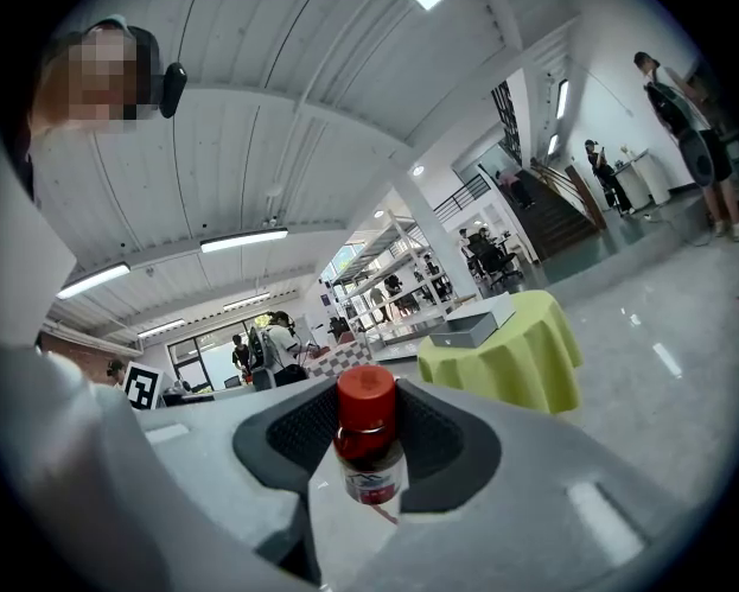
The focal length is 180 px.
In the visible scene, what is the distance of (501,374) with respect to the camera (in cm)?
42.5

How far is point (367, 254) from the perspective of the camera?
2.877 metres

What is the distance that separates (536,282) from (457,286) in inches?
45.04

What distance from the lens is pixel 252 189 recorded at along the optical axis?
1.742 metres

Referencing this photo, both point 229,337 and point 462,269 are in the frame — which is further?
point 229,337

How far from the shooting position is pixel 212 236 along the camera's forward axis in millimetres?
2023

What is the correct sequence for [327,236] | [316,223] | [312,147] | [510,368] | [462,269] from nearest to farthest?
1. [510,368]
2. [312,147]
3. [462,269]
4. [316,223]
5. [327,236]

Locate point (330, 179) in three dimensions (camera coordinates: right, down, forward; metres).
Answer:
(-0.561, -1.657, 2.259)

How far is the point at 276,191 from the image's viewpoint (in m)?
1.682

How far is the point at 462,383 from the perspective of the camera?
1.613ft

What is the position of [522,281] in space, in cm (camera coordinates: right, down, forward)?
(241.8, -21.0, 233.1)

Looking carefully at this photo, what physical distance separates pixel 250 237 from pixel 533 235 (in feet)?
15.733

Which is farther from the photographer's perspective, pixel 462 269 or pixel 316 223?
pixel 316 223

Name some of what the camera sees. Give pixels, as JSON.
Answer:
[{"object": "small bottle", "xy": [371, 449]}]

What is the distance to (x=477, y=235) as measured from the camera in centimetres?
312.9

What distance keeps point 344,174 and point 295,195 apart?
75.7 centimetres

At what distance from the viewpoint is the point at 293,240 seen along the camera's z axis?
3255 millimetres

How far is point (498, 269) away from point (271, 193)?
144.04 inches
